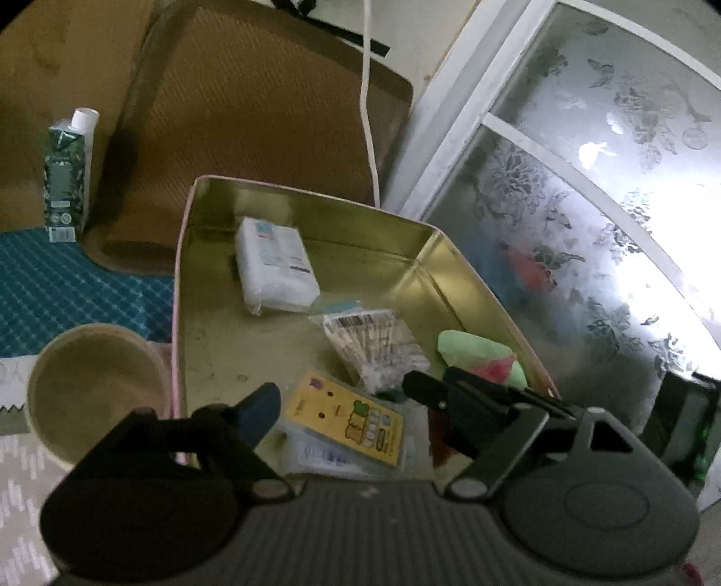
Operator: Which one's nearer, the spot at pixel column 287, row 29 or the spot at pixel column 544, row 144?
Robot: The closer one is the spot at pixel column 287, row 29.
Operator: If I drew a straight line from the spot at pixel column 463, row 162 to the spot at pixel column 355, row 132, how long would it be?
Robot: Close to 7.7 inches.
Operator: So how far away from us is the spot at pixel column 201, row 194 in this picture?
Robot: About 10.7 inches.
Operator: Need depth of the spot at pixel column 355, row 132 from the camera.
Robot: Close to 15.5 inches.
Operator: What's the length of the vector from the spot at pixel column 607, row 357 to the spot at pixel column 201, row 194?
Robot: roughly 20.2 inches
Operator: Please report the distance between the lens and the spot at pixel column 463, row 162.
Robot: 19.2 inches.
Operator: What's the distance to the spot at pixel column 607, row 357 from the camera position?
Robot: It's 14.3 inches away.
